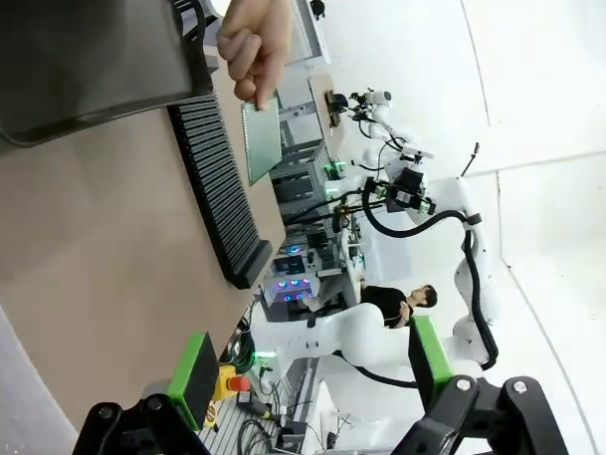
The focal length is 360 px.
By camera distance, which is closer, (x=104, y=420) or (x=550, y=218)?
(x=104, y=420)

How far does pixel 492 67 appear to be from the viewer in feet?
11.996

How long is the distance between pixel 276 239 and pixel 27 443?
0.846 m

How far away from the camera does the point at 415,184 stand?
809 millimetres

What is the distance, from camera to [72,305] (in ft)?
1.131

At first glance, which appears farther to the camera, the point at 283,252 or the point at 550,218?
the point at 550,218

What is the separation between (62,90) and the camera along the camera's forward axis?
30.3 centimetres

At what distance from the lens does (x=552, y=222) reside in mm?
4287

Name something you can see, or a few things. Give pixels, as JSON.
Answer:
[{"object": "PCB", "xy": [262, 139]}]

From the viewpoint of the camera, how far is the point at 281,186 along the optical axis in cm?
284.8

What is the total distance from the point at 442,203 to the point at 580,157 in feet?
14.996

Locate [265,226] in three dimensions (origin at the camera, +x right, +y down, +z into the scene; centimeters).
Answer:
(-10.2, -0.3, 96.7)

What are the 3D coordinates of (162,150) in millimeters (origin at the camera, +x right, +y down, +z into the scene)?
(-238, -130, 572)

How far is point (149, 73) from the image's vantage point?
0.446 metres

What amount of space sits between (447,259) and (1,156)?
520.5 centimetres

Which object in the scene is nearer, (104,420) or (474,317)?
(104,420)

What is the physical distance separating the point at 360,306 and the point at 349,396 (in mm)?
2874

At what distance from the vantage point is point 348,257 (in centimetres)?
270.6
